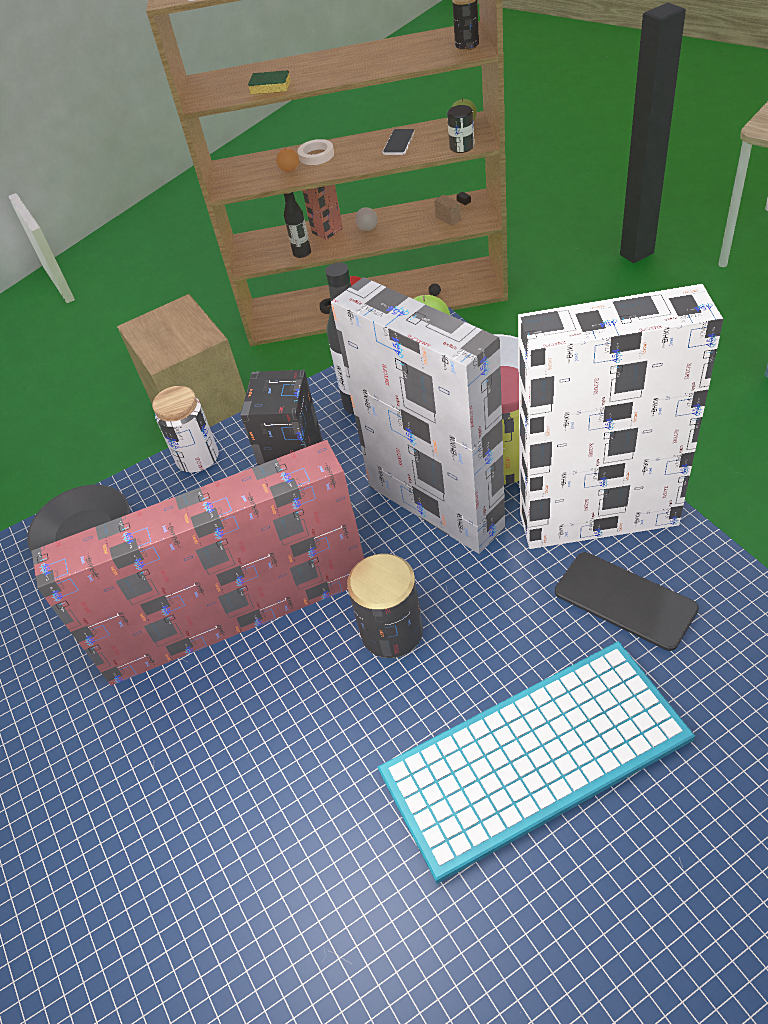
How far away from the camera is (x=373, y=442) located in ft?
3.543

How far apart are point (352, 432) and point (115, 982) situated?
2.414ft

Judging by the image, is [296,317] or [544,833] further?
[296,317]

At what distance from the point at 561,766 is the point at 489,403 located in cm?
38.1

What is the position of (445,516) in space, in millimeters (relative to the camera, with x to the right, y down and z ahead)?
(77, 6, 1073)

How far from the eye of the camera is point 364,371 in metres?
0.984

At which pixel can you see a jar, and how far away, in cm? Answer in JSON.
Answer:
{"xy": [185, 428], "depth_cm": 116.1}

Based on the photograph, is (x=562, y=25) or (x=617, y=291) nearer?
(x=617, y=291)

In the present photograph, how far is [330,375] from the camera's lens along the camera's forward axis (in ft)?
4.365

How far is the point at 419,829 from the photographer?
0.851 meters

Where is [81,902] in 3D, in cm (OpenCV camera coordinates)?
(-30.2, 39.0, 86.1)

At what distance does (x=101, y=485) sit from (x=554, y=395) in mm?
664

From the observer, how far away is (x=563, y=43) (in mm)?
4130

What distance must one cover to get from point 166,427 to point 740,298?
2236mm

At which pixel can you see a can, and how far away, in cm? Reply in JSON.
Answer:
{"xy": [386, 605], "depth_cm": 91.3}

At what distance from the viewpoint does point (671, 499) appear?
1024 millimetres

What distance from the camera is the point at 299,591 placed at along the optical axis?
1.031 meters

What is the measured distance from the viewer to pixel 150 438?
2697mm
